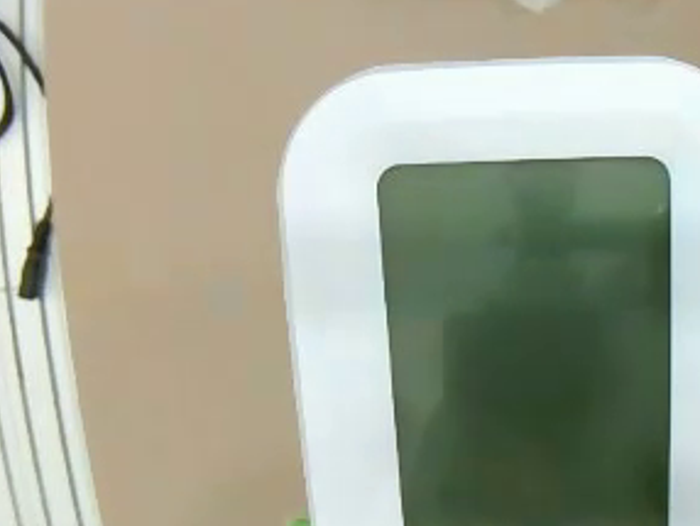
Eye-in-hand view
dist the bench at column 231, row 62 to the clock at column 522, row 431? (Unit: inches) Approximately 18.3 inches.
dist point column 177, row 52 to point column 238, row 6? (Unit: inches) Approximately 1.9 inches.
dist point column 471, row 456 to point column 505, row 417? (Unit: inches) Approximately 0.3 inches.
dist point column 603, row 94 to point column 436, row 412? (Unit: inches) Approximately 1.8 inches.
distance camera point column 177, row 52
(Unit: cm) About 54.4 centimetres from the camera.
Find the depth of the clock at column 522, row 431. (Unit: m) 0.111 metres from the camera.
